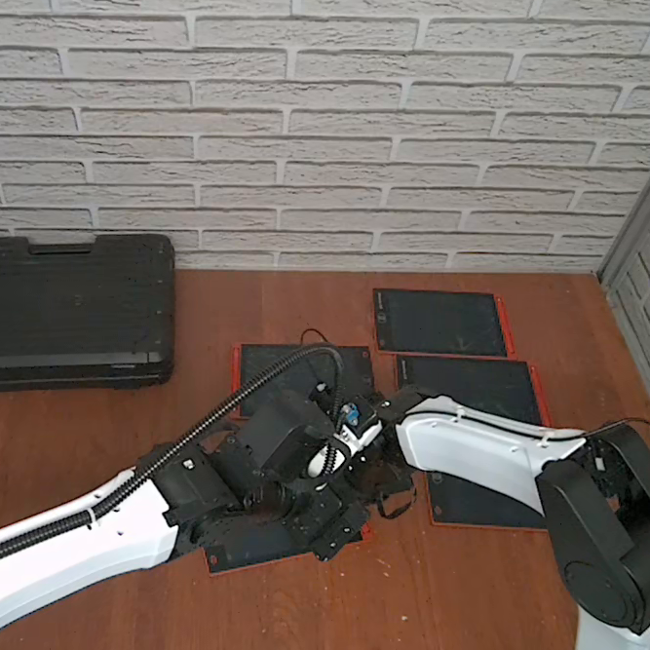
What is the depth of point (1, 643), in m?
0.841
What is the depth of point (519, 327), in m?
1.155
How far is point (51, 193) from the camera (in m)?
1.150
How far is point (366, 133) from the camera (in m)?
1.062
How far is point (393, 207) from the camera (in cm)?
117.4
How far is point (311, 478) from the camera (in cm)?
68.4
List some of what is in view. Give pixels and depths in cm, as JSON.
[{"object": "red tablet", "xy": [313, 393], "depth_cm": 82.1}, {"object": "red tablet", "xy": [442, 322], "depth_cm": 116.1}, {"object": "black plastic tool case", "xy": [5, 313], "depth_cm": 106.9}]
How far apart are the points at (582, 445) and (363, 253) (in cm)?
74.1
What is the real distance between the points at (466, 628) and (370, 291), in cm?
55.6
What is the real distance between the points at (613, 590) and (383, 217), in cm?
78.5
